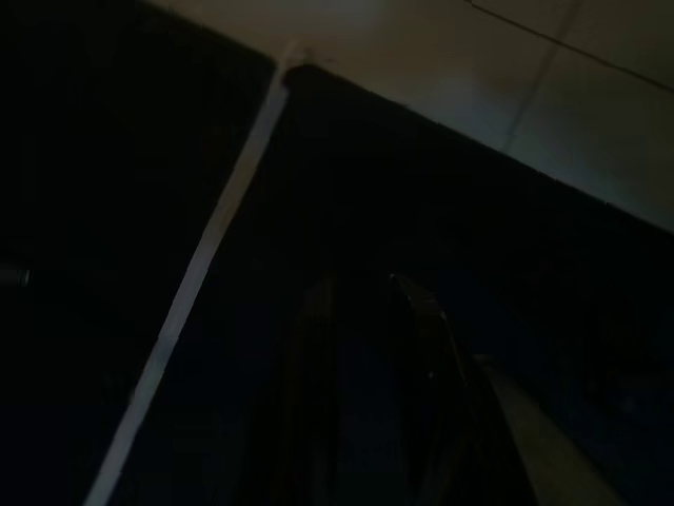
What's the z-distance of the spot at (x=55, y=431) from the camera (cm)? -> The spot at (x=55, y=431) sits about 72.6 centimetres away.
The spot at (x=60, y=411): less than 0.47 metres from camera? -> No
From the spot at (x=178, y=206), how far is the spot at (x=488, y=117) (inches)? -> They're about 20.2 inches apart.
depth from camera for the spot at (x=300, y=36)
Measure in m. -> Estimated at 0.664 metres.
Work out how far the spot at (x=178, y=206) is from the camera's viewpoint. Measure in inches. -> 27.5 inches from the camera.
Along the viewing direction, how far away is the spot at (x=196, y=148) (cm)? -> 69.2 centimetres.
